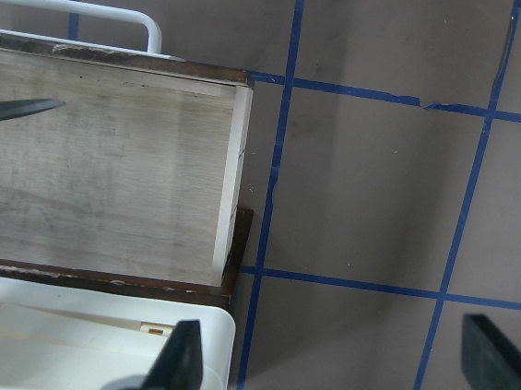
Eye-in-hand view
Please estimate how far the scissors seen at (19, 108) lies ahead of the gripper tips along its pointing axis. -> 0.213 metres
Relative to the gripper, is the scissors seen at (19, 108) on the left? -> yes
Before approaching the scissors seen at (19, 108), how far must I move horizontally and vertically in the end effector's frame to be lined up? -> 0.250 metres left / 0.091 metres up
